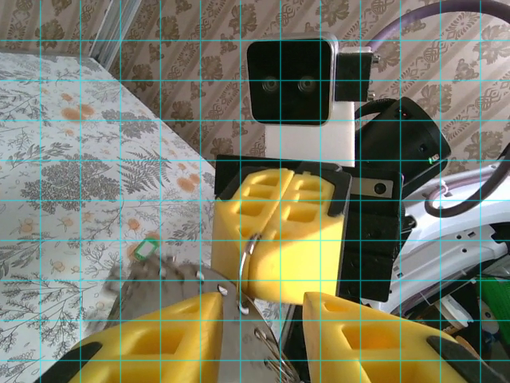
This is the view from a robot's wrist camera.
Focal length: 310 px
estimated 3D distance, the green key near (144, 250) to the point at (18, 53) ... 0.473 meters
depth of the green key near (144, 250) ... 0.459 meters
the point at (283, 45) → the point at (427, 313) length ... 0.840 meters
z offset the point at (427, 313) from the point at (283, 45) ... 0.627 meters
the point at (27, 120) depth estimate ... 0.489 meters
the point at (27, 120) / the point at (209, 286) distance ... 0.541 meters
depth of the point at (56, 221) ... 0.404 meters
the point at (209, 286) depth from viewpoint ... 0.103 meters
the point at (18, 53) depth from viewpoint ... 0.589 meters
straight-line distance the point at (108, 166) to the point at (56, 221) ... 0.154 meters
